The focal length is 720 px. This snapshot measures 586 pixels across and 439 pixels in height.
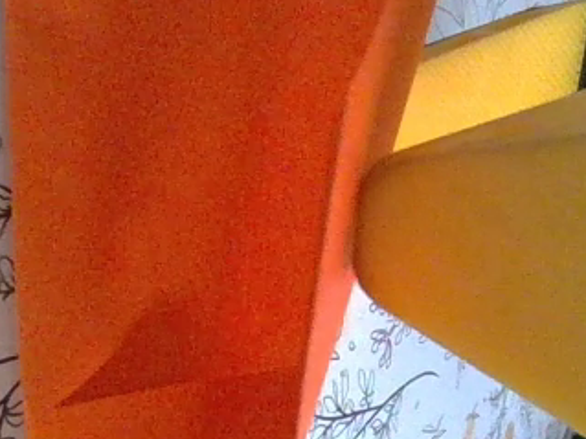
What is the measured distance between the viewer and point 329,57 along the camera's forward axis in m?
0.100

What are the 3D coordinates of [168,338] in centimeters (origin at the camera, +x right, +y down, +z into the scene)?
(-1.8, 1.7, 9.9)

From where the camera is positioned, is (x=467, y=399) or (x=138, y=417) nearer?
(x=138, y=417)

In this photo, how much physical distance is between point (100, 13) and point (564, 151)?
0.056 metres

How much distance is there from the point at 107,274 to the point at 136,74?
0.026 m

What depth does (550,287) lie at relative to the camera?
0.064 m

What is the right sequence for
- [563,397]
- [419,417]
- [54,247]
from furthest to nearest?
[419,417]
[54,247]
[563,397]

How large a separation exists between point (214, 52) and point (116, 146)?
0.060 feet

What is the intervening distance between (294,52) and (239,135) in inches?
0.53

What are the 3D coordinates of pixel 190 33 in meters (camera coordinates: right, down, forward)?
(-0.014, -0.024, 0.096)

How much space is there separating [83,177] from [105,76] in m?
0.013

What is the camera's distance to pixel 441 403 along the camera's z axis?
0.745 ft

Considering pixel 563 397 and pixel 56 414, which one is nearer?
pixel 563 397

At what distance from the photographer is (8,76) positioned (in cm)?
8.1

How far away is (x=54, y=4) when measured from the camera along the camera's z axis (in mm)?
84

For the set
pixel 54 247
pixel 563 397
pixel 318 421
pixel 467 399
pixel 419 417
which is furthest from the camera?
pixel 467 399

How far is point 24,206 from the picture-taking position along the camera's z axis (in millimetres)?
83

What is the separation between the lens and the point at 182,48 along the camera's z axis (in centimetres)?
9.6

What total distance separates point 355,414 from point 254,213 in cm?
8.6

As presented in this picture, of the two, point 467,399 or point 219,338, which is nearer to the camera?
point 219,338

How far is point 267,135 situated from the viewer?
3.96 inches

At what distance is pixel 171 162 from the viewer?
97 mm

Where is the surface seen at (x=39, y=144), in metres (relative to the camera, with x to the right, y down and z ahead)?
(-0.030, -0.009, 0.084)
